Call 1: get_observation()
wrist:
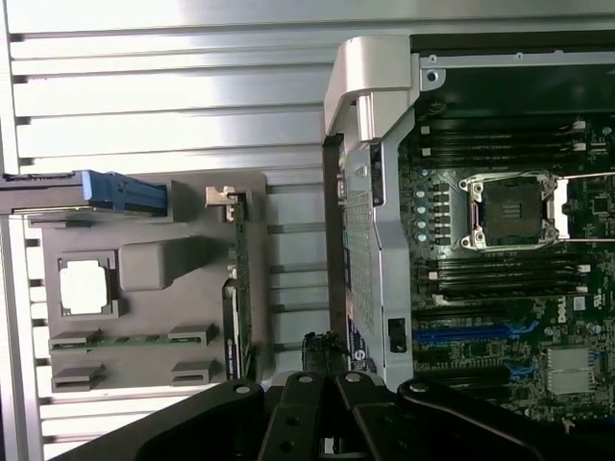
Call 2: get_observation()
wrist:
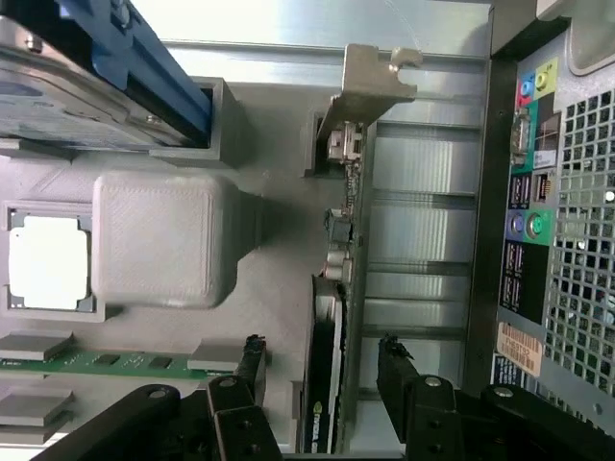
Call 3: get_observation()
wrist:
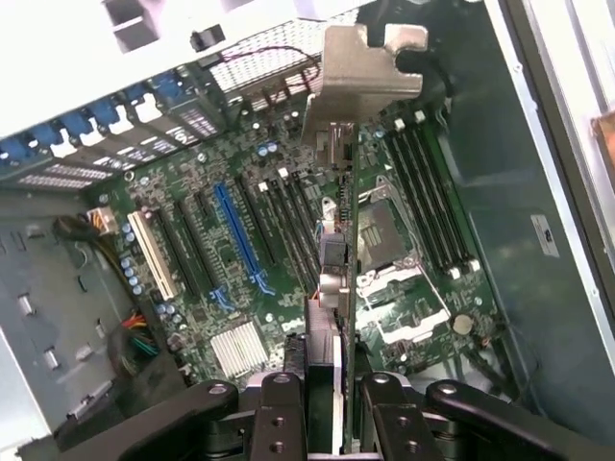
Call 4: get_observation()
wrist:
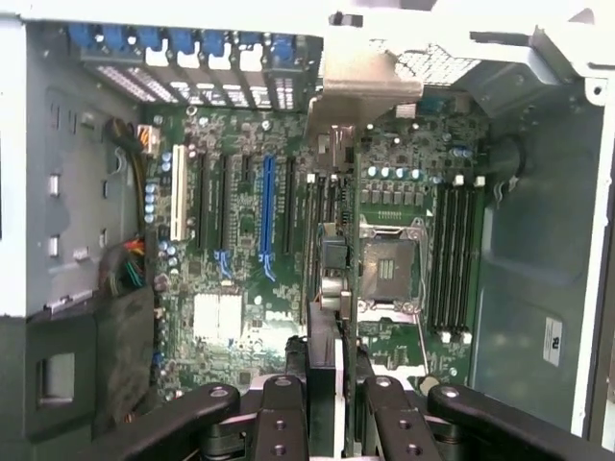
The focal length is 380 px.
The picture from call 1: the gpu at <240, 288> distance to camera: 302 millimetres.
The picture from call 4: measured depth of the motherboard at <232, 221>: 354 millimetres.
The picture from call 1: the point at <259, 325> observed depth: 373 millimetres.
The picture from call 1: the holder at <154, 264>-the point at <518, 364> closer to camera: The holder at <154, 264>.
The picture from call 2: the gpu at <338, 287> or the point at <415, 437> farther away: The gpu at <338, 287>.
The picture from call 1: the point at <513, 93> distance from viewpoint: 276 millimetres.
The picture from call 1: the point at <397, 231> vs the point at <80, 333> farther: The point at <80, 333>.
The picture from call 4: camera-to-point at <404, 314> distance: 356 millimetres.
